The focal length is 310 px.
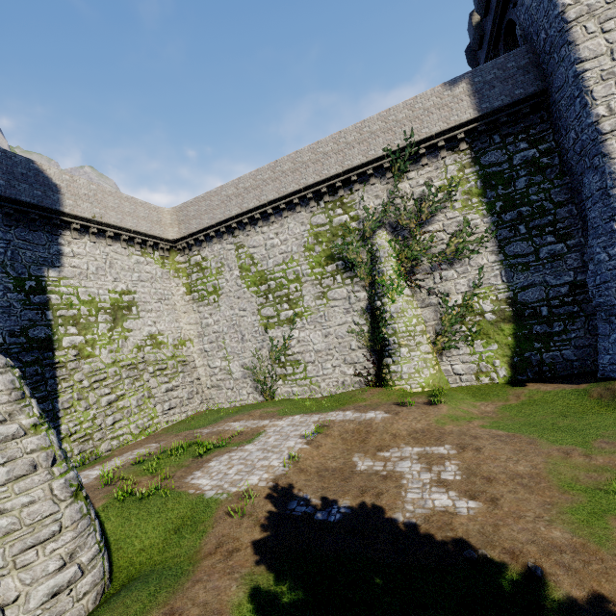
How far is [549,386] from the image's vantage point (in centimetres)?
1416

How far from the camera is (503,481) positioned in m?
8.12

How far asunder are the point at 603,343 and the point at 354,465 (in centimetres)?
1212

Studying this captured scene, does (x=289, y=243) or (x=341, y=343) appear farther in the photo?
(x=289, y=243)

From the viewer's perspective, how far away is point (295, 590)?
575cm

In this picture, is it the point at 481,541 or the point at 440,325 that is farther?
the point at 440,325

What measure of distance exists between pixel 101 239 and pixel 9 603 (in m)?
18.2

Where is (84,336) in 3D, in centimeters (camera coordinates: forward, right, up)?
(1691, -1228, -156)

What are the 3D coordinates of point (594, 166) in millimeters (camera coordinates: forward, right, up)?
(12844, 11941, 5920)

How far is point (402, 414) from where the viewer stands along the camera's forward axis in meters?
13.4

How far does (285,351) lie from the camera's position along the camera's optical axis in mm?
20859

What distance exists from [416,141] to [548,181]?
6.88 meters

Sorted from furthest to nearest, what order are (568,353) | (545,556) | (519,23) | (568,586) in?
1. (519,23)
2. (568,353)
3. (545,556)
4. (568,586)

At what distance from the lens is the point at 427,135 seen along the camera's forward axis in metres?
17.0

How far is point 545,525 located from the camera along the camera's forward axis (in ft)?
20.9

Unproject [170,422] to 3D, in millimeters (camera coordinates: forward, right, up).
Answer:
(19312, -8600, -7152)

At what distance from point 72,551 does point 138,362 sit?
1423 centimetres

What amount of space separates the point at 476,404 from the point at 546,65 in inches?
644

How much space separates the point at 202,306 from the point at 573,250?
22.8 metres

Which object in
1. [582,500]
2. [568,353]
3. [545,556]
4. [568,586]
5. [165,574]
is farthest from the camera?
[568,353]

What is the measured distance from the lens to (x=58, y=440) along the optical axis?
23.3ft

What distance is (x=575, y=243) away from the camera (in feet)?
49.1

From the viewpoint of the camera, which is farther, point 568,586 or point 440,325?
point 440,325
